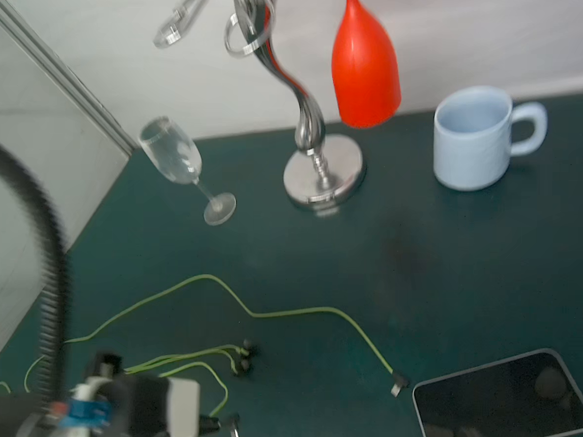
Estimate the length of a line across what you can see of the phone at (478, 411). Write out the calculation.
True span ~ 14.7 cm
Endpoints: (421, 427), (576, 386)
Span in the image = sqrt((576 - 421)**2 + (427 - 386)**2) = 160 px
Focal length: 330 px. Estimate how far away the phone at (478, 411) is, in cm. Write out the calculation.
Depth = focal length * true span / span in the image = 330 * 14.7 / 160 = 30.3 cm
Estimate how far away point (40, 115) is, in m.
0.72
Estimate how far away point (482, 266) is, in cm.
39.7
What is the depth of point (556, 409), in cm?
30.5
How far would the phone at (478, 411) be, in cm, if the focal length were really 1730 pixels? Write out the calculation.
Depth = focal length * true span / span in the image = 1730 * 14.7 / 160 = 158.9 cm
